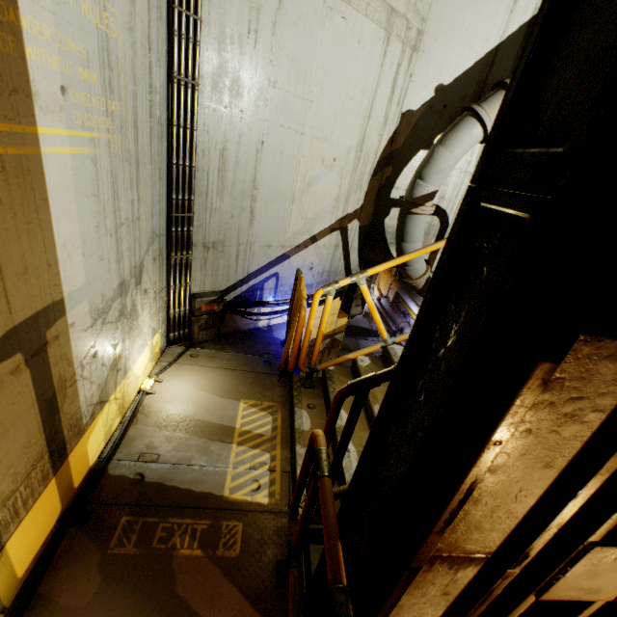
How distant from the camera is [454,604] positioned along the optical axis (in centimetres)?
167

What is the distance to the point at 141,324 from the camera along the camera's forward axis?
360cm

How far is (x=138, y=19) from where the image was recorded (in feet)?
8.34

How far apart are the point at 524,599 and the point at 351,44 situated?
19.6ft

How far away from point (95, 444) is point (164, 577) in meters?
1.34

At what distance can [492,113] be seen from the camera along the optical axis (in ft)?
15.1

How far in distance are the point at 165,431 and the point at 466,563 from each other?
9.95ft

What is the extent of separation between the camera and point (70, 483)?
258 centimetres

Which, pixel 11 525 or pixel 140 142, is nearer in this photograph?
pixel 11 525

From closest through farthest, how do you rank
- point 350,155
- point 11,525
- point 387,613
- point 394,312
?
1. point 387,613
2. point 11,525
3. point 350,155
4. point 394,312

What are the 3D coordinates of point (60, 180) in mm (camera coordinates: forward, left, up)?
(1924, 1548, 797)

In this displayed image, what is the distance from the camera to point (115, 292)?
285cm

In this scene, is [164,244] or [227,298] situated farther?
[227,298]

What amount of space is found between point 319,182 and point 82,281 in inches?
154

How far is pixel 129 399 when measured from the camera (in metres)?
3.60

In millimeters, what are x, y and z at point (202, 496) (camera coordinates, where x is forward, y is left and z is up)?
(2869, 982, -1753)

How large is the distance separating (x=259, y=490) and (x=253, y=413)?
3.29ft

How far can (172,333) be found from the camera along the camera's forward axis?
182 inches

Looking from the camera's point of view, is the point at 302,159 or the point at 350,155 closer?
the point at 302,159

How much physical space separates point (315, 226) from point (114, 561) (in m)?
4.95

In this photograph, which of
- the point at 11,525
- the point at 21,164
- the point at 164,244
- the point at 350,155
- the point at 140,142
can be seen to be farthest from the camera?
the point at 350,155

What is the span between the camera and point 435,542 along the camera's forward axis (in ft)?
4.11

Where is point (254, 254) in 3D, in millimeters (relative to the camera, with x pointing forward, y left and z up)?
(5027, 872, 872)
